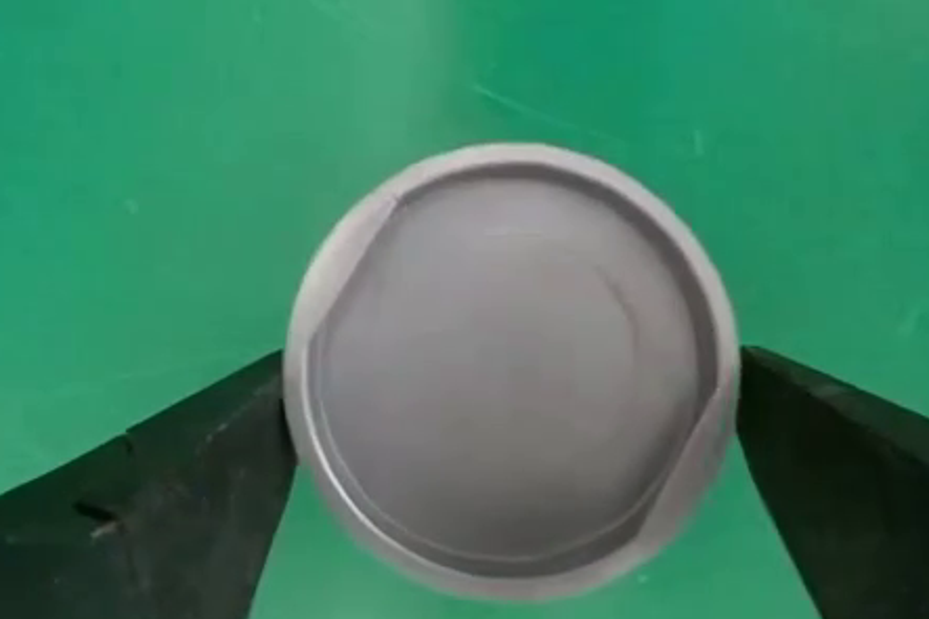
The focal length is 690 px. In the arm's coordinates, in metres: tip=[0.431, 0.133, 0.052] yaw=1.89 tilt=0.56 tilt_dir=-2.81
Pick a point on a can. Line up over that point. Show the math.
Can: pixel (512, 368)
Where the gripper would land: (537, 392)
Gap right in the image ≈ -0.004 m
Gap up in the image ≈ 0.003 m
Image right, in the arm's axes = (cos(yaw), sin(yaw)) = (cos(1.89), sin(1.89)) = (-0.314, 0.949)
Image up, in the arm's axes = (-sin(yaw), cos(yaw)) = (-0.949, -0.314)
Move = gap right × image right + gap up × image up = -0.004 × (-0.314, 0.949) + 0.003 × (-0.949, -0.314) = (-0.002, -0.005) m
Goal = tip + move = (0.431, 0.133) + (-0.002, -0.005) = (0.429, 0.128) m
Distance to move = √((-0.002)² + (-0.005)²) = 0.005 m
Lined up before the move (within 0.02 m)? 0.005 < 0.02, so yes
